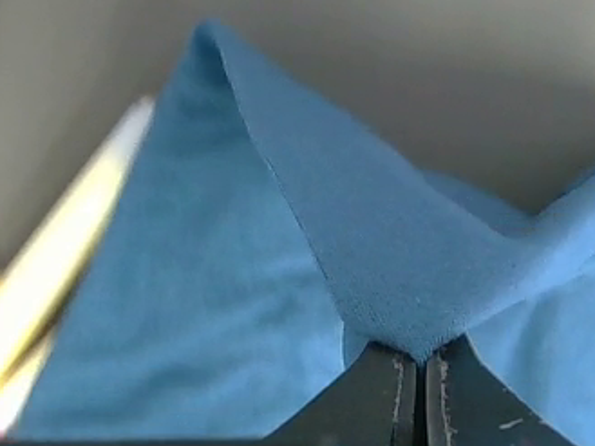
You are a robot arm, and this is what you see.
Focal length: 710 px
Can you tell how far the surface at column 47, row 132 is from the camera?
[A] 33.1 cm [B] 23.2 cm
B

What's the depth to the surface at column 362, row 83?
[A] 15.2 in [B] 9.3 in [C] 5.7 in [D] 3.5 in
B

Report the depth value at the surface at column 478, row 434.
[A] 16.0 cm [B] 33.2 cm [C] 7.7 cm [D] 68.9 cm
C

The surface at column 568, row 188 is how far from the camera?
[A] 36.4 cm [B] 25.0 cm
B

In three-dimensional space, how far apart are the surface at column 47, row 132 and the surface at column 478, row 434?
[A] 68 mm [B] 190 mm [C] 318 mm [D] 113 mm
B

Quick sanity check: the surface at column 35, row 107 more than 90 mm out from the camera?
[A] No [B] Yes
B

